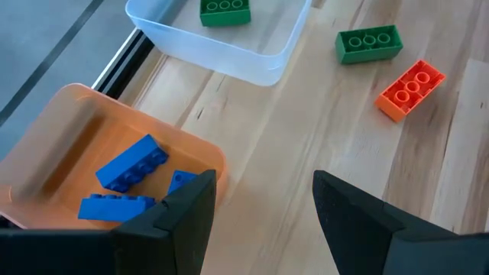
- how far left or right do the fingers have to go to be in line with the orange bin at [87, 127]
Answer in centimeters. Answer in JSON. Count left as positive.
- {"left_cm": 19.2}
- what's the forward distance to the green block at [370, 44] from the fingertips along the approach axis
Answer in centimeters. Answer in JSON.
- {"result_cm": 19.5}
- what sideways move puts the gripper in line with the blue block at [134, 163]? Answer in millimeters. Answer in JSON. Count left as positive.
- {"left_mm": 118}
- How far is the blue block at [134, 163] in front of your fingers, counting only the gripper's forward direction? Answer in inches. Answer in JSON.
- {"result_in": 4.7}
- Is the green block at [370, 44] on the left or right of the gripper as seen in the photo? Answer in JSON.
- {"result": "right"}
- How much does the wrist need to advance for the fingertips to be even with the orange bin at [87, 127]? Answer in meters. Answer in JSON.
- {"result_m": 0.171}
